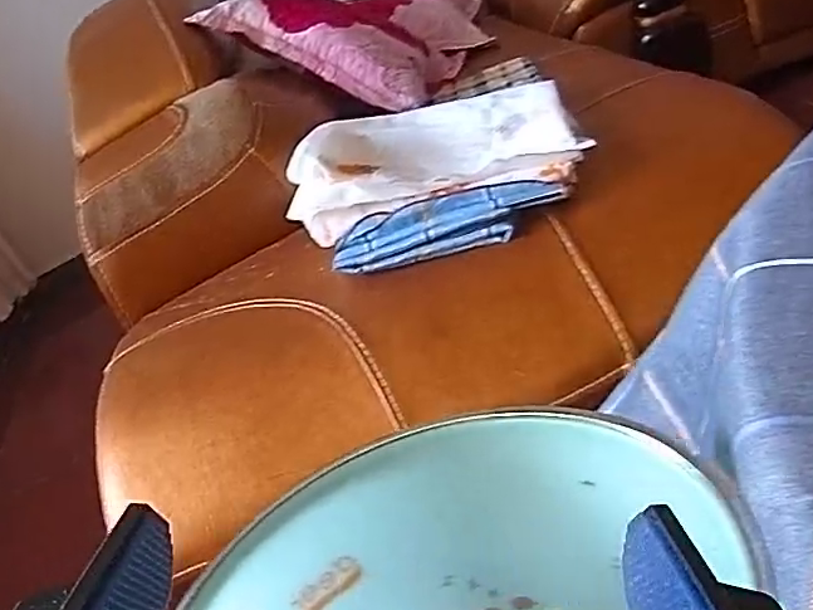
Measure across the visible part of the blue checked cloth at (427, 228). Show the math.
True size ≈ 27.3 cm
Edges: (334, 250), (562, 198)
Size in pixels = √((562 - 334)² + (250 - 198)²) = 234 px
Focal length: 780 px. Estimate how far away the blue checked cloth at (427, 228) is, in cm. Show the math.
Distance from the camera = focal length · true size / size in pixels = 780 · 27.3 / 234 = 91.0 cm
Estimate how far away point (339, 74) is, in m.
1.35
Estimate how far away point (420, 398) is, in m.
0.79
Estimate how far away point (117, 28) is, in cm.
137.8
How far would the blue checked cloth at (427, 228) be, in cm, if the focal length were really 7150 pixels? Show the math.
Distance from the camera = focal length · true size / size in pixels = 7150 · 27.3 / 234 = 834.2 cm
